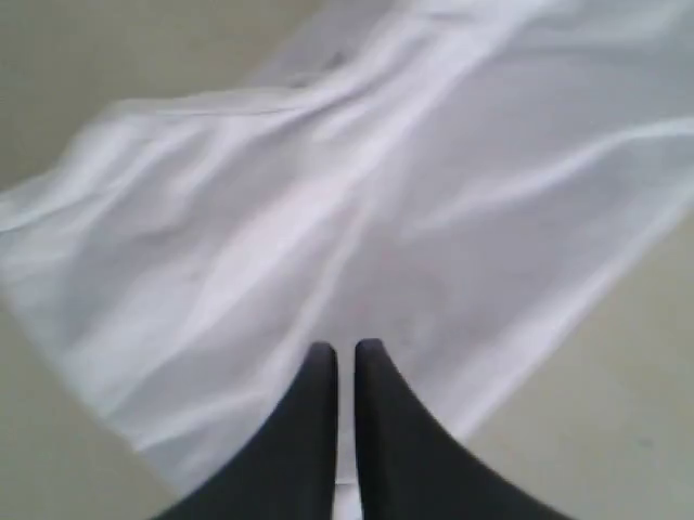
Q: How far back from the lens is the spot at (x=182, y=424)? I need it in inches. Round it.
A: about 10 inches
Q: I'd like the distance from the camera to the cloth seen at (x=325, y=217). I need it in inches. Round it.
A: about 11 inches
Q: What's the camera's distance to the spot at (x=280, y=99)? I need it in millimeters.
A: about 270 millimeters
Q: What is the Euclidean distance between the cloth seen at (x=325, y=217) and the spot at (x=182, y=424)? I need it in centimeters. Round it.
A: about 12 centimeters
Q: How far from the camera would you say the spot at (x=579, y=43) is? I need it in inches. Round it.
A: about 11 inches
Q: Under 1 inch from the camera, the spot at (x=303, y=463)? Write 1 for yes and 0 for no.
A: 0
